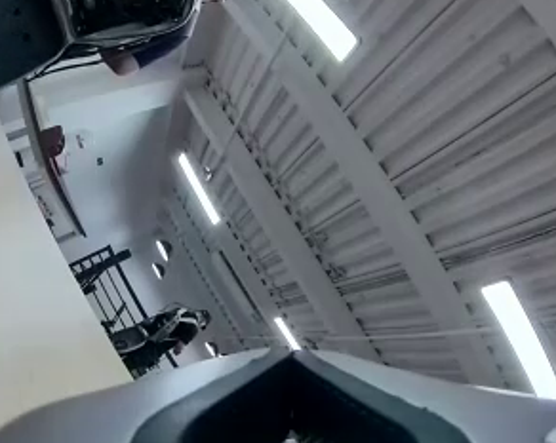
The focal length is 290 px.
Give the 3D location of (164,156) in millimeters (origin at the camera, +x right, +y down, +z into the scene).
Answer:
(-2111, -1194, 5070)

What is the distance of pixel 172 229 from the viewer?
5.338m

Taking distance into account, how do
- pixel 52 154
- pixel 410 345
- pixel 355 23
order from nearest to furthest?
pixel 52 154, pixel 355 23, pixel 410 345

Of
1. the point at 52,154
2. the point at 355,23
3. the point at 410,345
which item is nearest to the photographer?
the point at 52,154

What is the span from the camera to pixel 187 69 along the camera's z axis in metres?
3.613

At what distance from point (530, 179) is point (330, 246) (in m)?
2.263

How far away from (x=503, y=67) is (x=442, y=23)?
1.684 feet

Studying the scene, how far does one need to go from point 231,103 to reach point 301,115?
133.5 cm

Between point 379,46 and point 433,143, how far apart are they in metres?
0.883

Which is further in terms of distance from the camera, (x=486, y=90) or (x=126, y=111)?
(x=126, y=111)

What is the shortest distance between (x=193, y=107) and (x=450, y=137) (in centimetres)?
338.0

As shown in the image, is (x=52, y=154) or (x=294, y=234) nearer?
(x=52, y=154)

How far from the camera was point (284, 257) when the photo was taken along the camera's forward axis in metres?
3.645

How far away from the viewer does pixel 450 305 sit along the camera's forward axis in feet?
7.527

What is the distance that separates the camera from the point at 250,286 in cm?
479.6

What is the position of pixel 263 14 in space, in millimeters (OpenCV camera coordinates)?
(-165, -2177, 2596)

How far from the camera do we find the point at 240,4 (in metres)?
2.536

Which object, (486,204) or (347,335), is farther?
(347,335)

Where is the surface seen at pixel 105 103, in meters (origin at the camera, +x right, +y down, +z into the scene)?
(-2.154, -1.451, 3.116)

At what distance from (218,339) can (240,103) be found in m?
4.278

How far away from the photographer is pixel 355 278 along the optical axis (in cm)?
336.5

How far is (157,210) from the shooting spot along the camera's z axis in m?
5.386

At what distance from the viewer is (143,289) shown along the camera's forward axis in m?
5.376
